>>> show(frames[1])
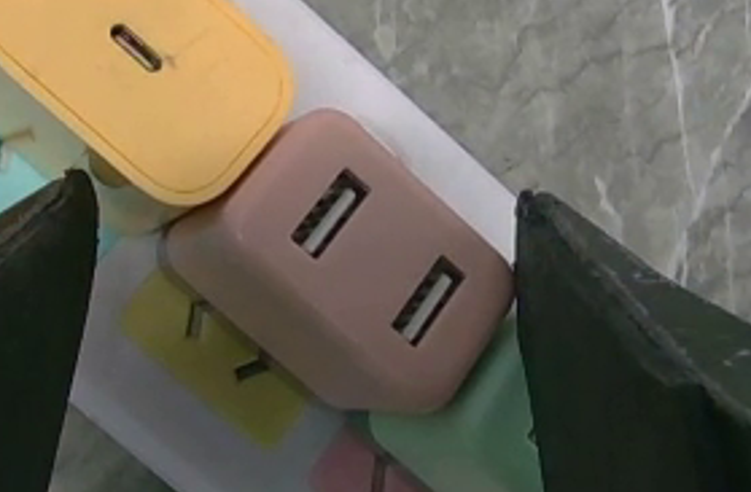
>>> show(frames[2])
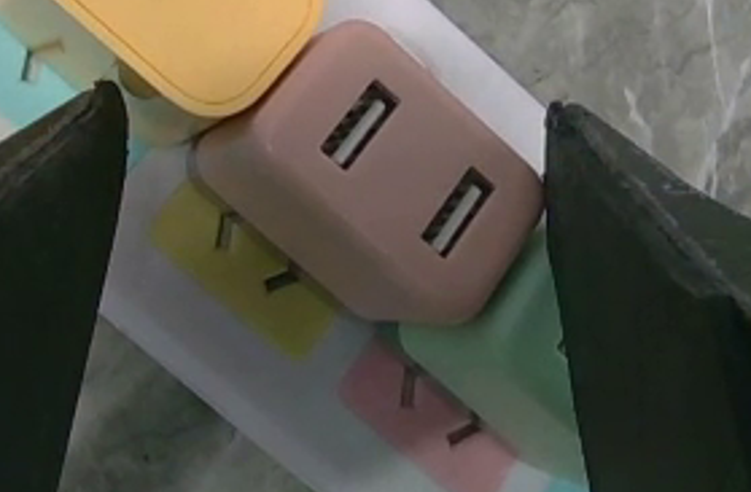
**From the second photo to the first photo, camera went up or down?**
up

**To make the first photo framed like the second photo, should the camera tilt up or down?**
down

